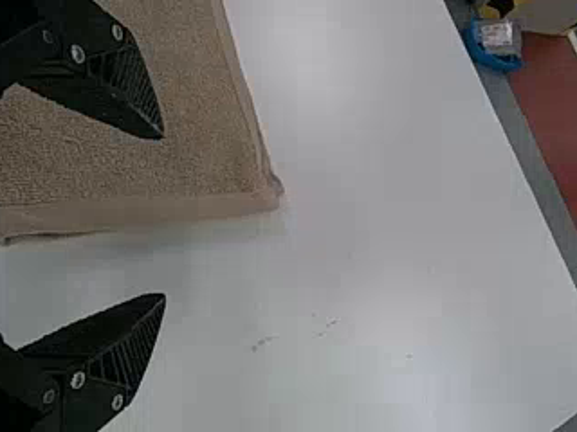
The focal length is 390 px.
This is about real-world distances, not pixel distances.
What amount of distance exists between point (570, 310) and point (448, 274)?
148mm

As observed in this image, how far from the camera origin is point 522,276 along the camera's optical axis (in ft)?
1.12

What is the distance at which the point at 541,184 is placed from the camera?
1.81 metres

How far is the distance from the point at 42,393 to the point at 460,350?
0.901ft

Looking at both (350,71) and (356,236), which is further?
(350,71)

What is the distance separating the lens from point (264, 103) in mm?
299

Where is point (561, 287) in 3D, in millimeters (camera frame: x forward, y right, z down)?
(357, 261, 68)

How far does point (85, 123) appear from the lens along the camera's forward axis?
239 millimetres

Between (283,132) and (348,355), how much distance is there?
6.57 inches

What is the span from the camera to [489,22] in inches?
73.13

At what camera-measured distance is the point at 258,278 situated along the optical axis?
253 millimetres

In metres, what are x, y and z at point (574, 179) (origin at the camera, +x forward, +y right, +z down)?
(1.947, 1.493, -0.193)

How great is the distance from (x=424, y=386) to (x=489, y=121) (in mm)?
281

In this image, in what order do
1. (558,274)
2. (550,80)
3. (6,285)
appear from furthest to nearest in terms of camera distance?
(550,80) → (558,274) → (6,285)

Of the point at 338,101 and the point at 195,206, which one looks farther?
the point at 338,101

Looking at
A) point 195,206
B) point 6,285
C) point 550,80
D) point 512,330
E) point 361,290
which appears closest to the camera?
point 6,285

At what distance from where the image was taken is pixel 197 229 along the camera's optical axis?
0.25m

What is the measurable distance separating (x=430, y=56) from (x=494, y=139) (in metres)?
0.11

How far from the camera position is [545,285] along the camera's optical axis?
35.0 cm

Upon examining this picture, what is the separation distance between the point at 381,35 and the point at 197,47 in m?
0.19

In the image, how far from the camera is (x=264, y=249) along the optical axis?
0.855ft

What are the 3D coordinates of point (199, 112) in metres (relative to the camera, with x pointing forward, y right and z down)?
(0.267, -0.060, -0.070)
